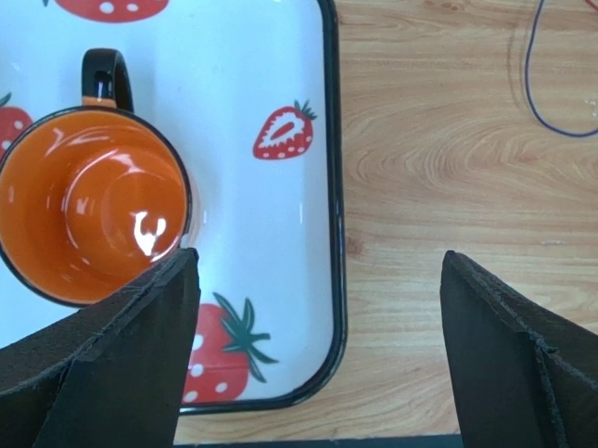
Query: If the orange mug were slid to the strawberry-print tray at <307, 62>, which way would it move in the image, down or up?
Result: up
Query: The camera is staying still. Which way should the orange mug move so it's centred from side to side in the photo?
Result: right
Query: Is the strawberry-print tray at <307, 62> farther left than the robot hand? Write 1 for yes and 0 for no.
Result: 1
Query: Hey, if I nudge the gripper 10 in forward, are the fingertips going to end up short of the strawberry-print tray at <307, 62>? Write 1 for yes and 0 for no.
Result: 0
